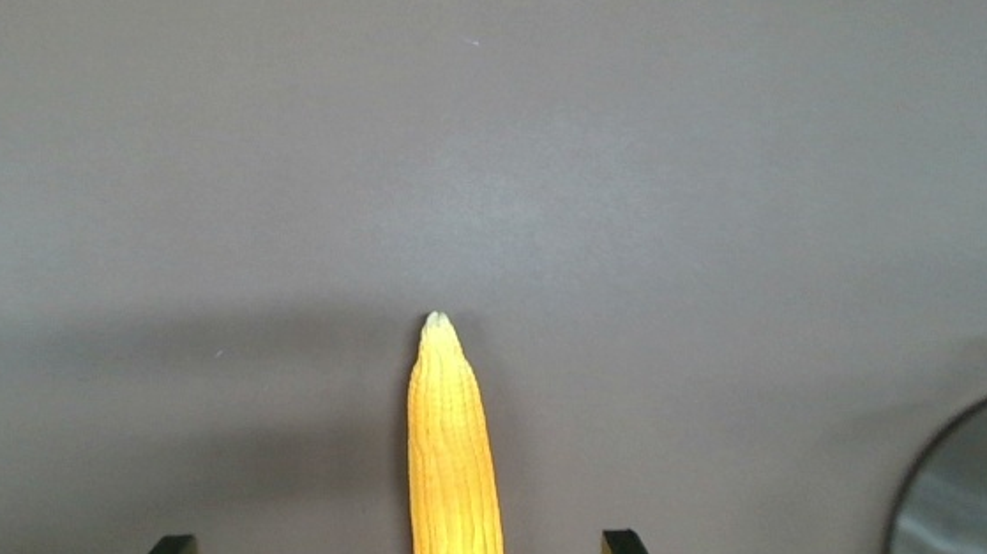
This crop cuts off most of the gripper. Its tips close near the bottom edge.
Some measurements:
How far in front of the end effector tip, along its axis, is the corn (cm)? Just the number.
Answer: 18.6
Tell me the sideways distance I'd have to cover to line up with the corn. [cm]
Answer: right by 1.7
